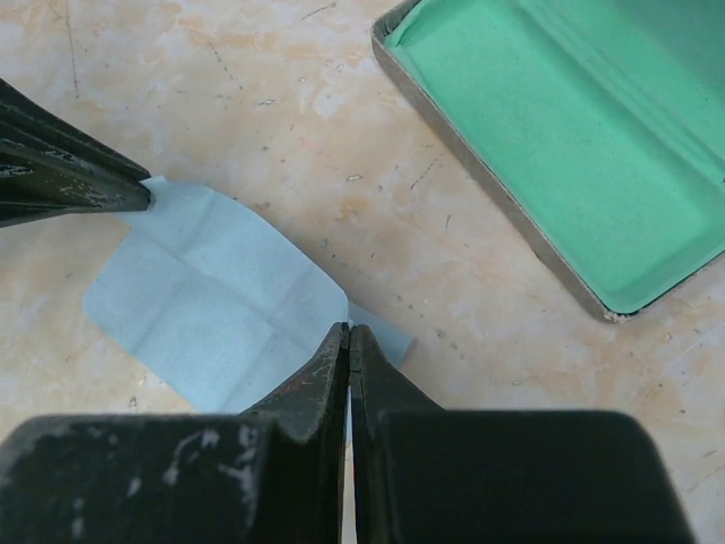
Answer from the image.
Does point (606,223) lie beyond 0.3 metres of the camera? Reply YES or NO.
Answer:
NO.
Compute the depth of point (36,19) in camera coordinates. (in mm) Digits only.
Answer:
251
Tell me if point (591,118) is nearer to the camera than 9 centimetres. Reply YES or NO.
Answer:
NO.
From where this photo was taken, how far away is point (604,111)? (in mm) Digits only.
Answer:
182
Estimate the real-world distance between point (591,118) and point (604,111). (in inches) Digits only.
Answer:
0.2
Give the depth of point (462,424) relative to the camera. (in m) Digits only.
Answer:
0.034
